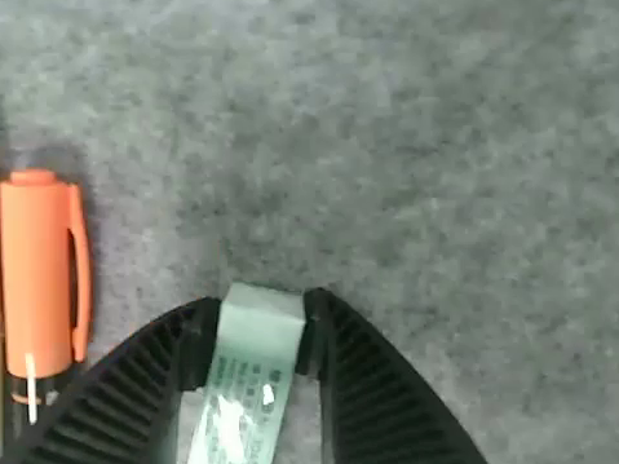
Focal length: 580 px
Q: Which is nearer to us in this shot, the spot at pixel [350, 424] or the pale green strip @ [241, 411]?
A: the spot at pixel [350, 424]
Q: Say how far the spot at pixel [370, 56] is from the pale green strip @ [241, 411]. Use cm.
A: 7.4 centimeters
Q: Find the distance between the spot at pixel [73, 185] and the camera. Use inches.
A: 4.5 inches
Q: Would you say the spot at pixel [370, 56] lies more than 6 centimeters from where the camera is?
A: yes
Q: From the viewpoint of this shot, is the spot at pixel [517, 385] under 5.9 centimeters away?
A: no
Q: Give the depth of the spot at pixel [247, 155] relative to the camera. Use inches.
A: 4.6 inches
